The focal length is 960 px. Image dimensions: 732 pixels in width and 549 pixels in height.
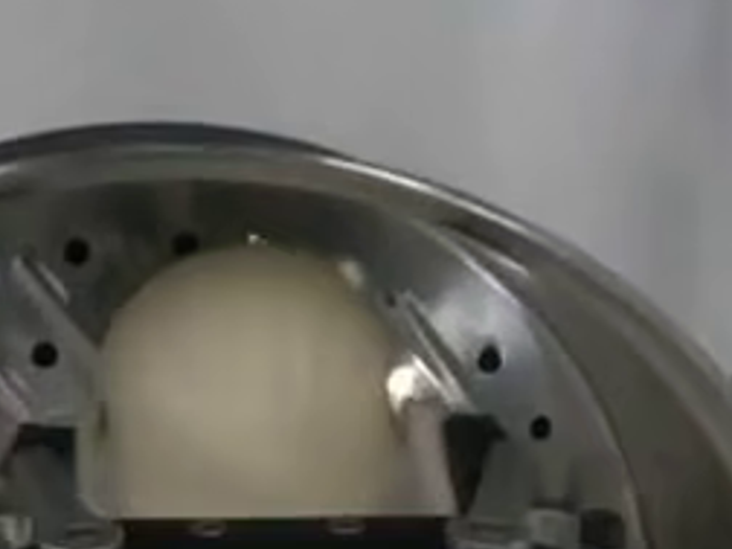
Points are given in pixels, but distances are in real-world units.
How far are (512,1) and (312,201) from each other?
0.209 m

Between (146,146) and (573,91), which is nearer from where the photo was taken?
(146,146)

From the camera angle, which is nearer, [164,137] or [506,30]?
[164,137]

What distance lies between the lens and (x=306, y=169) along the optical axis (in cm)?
17.7

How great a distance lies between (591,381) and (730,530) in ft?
0.157

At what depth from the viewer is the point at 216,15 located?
1.252ft

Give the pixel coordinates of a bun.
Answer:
(248, 379)

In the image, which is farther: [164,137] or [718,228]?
[718,228]

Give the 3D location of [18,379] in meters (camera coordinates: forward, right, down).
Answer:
(0.236, -0.089, 0.027)

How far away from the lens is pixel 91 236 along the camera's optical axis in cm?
23.6

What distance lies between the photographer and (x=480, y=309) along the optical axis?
266 mm

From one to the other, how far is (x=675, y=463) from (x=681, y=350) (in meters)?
0.063

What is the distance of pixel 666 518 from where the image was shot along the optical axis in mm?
273

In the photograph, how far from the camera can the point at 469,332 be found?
0.268 m

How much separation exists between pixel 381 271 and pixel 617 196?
213 millimetres

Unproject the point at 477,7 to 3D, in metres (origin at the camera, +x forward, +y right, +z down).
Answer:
(0.414, 0.046, -0.114)

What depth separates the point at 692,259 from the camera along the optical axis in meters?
0.457

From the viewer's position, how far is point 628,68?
1.433ft
